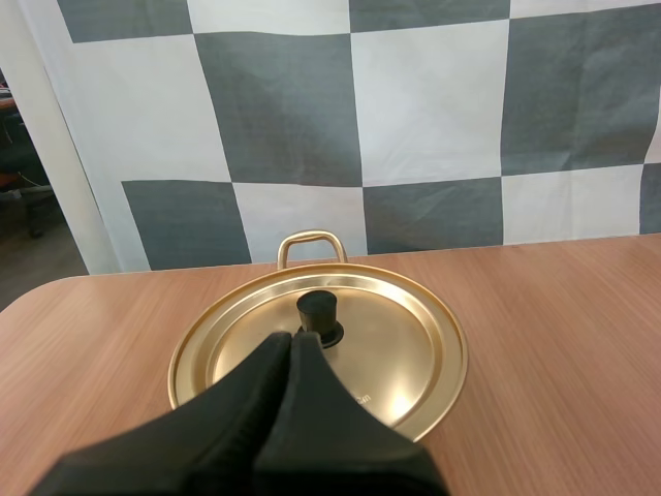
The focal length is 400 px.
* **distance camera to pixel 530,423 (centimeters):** 25.9
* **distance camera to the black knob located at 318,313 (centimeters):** 22.9
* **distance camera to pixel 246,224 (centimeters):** 50.6
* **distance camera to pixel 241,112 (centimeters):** 43.2
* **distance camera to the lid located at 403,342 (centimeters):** 24.3
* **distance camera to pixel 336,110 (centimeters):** 42.5
